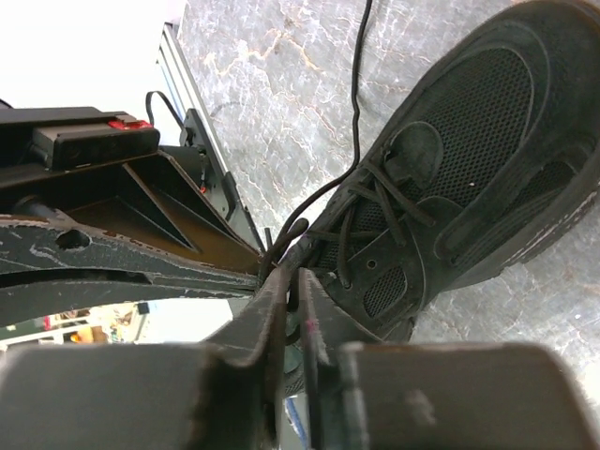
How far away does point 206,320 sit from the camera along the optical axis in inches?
22.16

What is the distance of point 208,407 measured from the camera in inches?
1.29

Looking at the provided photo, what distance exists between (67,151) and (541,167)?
0.17 m

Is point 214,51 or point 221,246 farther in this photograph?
point 214,51

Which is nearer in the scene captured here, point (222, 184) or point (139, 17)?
point (222, 184)

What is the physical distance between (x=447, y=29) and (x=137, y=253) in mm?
217

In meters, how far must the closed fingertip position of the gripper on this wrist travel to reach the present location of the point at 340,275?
0.03

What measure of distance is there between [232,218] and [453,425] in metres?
0.45

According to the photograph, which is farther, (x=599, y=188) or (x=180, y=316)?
(x=180, y=316)

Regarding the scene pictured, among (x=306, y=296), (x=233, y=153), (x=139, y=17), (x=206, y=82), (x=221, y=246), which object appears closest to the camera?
(x=306, y=296)

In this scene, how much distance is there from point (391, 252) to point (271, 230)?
0.817ft

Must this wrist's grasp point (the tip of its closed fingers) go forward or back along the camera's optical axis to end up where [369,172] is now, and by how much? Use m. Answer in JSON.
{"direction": "forward", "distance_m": 0.029}

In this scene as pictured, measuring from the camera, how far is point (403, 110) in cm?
18.1

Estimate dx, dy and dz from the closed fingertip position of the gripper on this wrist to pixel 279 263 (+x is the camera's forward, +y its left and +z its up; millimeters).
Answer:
(41, 8, 1)

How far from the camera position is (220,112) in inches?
19.09

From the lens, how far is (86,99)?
687 mm

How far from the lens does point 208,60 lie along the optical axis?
50.9 centimetres

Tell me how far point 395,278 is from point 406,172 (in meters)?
0.05

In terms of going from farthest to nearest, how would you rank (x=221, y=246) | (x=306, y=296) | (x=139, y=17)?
(x=139, y=17)
(x=221, y=246)
(x=306, y=296)

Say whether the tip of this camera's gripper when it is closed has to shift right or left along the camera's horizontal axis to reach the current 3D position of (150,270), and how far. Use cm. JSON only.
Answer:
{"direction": "left", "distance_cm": 5.4}

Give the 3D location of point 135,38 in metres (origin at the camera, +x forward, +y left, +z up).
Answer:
(0.636, 0.286, 0.328)

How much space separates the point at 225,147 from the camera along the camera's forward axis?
48.1 centimetres

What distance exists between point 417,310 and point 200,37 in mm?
505

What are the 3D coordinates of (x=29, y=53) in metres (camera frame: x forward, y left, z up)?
(0.585, 0.434, 0.277)

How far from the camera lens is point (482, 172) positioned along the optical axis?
0.14 metres

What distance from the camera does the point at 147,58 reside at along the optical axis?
2.220 ft

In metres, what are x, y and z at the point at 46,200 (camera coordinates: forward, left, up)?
(0.123, 0.085, 0.009)
